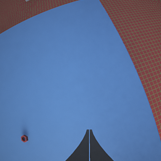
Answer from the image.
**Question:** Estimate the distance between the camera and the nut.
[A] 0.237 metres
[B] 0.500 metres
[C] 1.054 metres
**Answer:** A

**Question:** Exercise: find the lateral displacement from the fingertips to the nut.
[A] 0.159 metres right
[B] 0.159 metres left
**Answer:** B

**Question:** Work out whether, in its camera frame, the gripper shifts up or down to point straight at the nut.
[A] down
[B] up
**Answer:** A

